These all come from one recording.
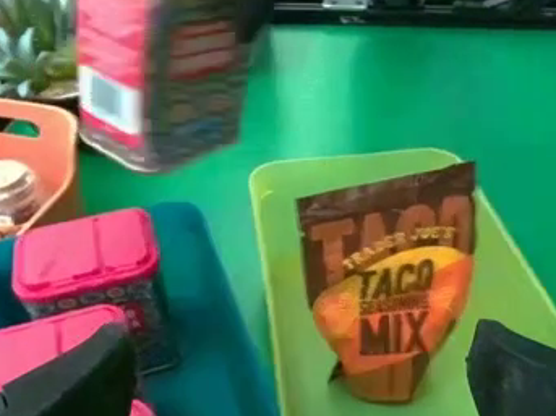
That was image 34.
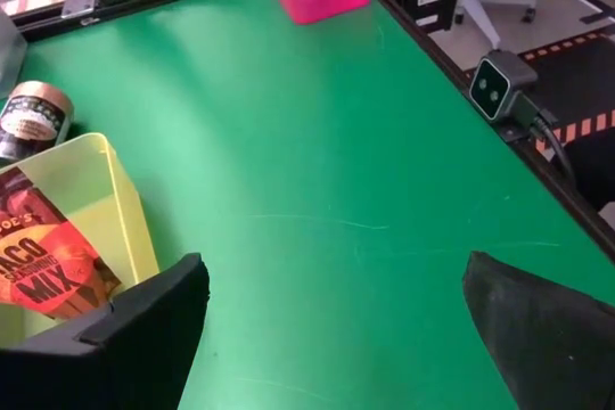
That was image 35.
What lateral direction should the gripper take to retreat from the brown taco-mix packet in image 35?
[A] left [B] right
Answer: [B]
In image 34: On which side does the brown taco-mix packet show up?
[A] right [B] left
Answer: [A]
